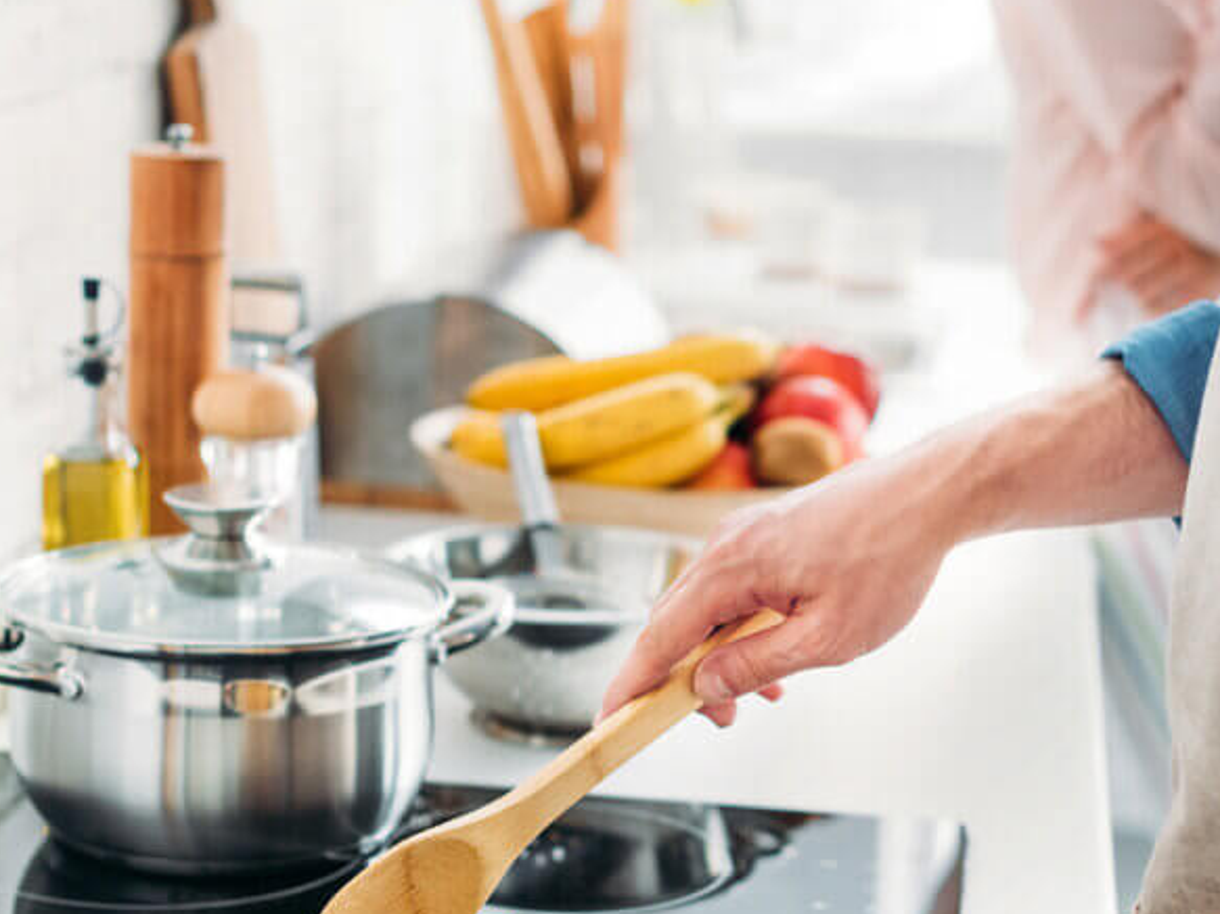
narrower than 0.3 feet, the wooden pepper grinder at x=170, y=306? Write 1 for yes and 0 for no.
1

Is the wooden pepper grinder at x=170, y=306 farther from the camera than the glass pot lid, or is it the other way around?
wooden pepper grinder

What distance separates the wooden spoon from the camera? (Unit: feet) No need to be exact. Just the number.
5

